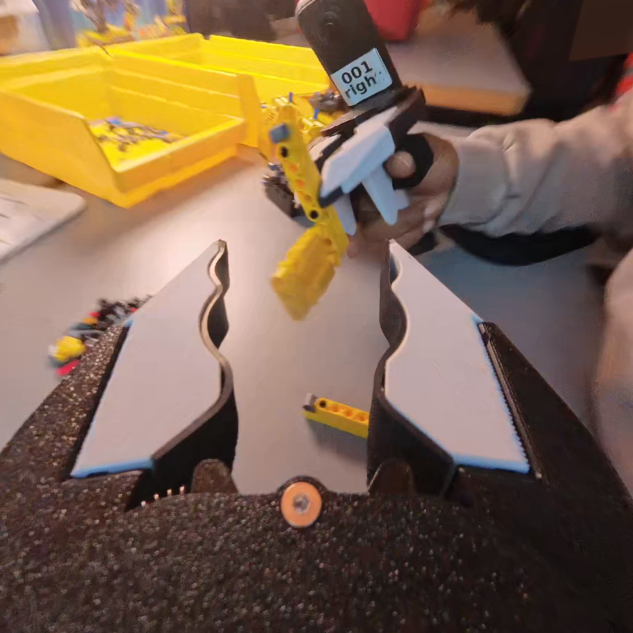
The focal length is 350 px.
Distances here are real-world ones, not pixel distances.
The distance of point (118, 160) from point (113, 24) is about 0.27 meters.
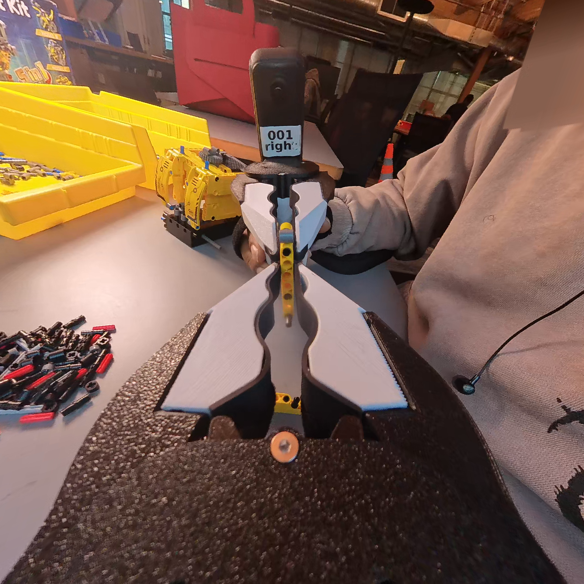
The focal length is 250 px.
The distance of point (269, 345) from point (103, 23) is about 3.86 meters.
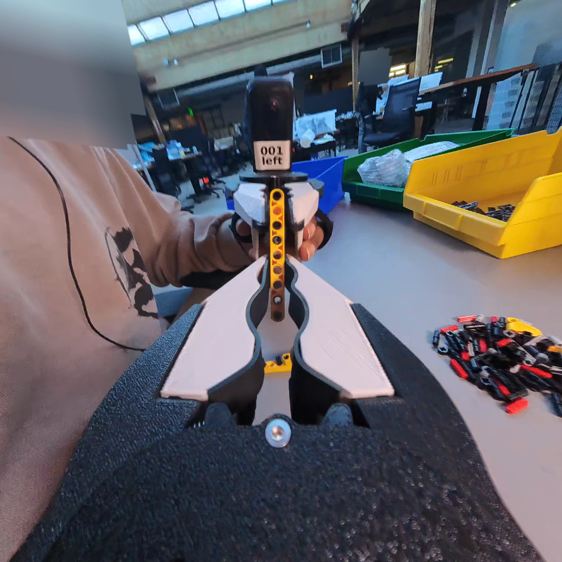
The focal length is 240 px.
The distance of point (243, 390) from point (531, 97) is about 6.46 meters.
